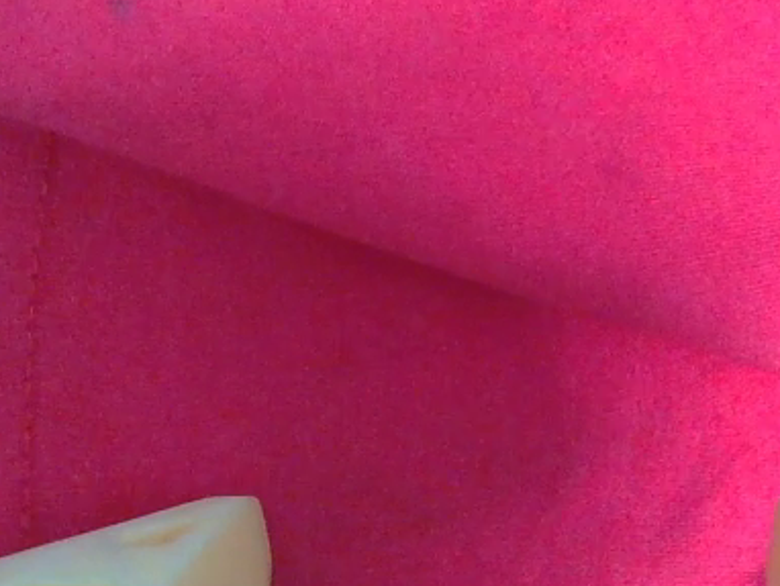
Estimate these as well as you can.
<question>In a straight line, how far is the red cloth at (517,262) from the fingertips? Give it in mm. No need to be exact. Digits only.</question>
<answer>35</answer>
